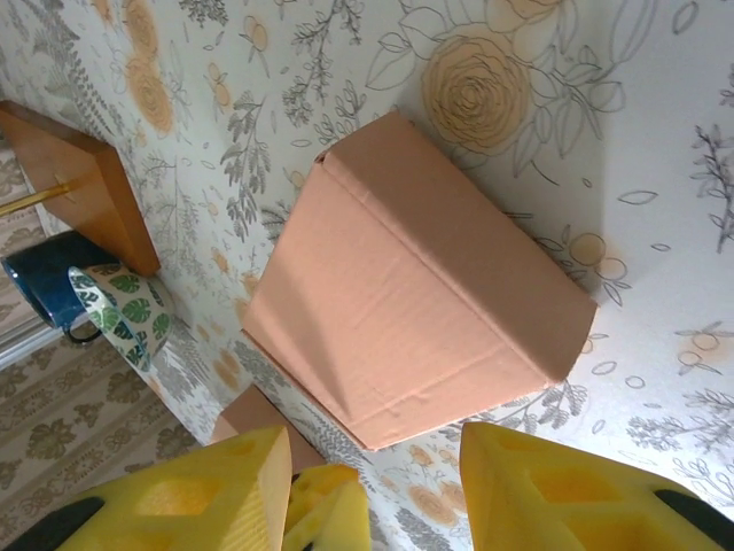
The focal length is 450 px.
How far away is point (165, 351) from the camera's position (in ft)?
1.88

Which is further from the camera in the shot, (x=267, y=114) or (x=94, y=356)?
(x=94, y=356)

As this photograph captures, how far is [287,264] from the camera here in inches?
7.02

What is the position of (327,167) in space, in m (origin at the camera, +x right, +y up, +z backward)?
(-0.013, 0.033, -0.137)

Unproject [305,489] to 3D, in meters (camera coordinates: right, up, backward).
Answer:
(-0.038, -0.127, -0.264)

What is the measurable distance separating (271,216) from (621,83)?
0.19 metres

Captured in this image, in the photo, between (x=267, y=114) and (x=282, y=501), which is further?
(x=267, y=114)

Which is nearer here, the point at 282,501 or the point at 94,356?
the point at 282,501

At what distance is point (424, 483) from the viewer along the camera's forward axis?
0.32 m

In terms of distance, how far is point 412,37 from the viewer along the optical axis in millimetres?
152

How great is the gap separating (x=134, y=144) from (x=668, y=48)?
32.8 centimetres

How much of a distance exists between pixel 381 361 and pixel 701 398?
4.50 inches

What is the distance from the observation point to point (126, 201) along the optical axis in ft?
1.22

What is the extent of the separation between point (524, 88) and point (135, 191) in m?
0.33

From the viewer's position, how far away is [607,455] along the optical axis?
7.69 inches

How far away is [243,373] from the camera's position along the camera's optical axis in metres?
0.43

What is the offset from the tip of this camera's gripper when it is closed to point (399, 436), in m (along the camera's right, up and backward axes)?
(0.013, -0.040, -0.117)

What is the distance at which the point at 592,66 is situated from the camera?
0.406 ft

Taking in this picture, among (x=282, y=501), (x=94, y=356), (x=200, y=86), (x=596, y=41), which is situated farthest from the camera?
(x=94, y=356)

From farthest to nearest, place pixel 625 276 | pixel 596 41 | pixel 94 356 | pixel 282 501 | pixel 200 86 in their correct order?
1. pixel 94 356
2. pixel 200 86
3. pixel 625 276
4. pixel 596 41
5. pixel 282 501

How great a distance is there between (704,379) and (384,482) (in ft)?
0.88

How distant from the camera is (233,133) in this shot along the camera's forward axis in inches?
9.58

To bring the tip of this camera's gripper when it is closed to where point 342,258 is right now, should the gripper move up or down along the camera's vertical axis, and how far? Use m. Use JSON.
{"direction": "up", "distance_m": 0.041}

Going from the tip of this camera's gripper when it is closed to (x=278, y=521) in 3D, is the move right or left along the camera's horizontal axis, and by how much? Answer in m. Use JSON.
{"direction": "left", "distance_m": 0.019}

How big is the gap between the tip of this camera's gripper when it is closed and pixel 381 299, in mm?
68

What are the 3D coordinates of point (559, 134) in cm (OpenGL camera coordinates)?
(5.9, 4.4, -13.9)

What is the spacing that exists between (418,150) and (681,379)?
4.82 inches
